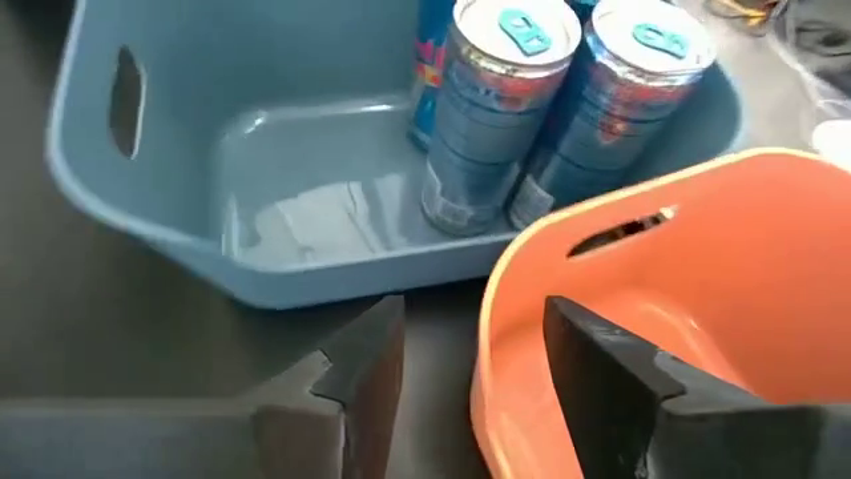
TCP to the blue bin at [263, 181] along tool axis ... 17.7 cm
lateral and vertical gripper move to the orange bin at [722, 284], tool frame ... right by 14.2 cm; down by 4.4 cm
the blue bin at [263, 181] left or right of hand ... left
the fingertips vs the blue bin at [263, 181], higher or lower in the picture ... lower
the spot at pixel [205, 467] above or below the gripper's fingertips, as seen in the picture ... below
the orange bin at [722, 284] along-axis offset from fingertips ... 10.7 cm
